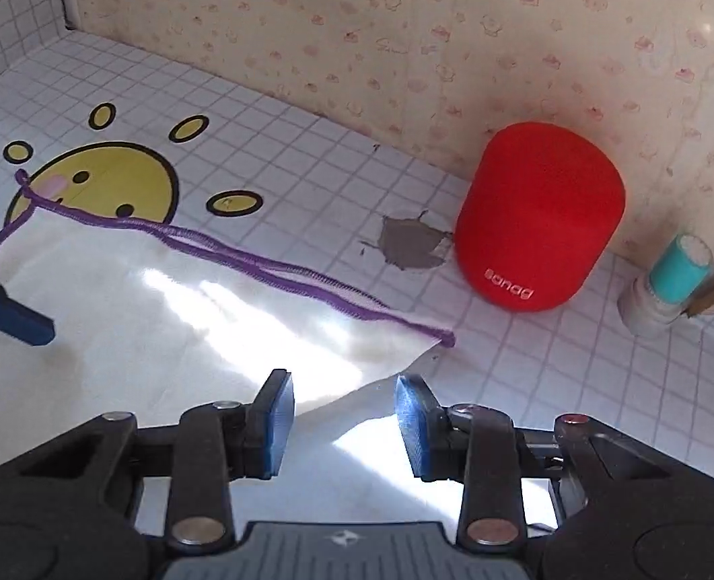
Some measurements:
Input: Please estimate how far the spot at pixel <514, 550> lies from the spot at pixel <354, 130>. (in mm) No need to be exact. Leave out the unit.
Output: 324
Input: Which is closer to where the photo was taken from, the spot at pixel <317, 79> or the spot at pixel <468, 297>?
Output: spot at pixel <468, 297>
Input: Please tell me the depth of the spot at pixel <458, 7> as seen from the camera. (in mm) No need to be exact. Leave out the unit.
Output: 231
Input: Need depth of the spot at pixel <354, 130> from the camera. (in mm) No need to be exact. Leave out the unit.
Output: 342
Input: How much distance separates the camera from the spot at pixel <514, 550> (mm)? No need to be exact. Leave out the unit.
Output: 53
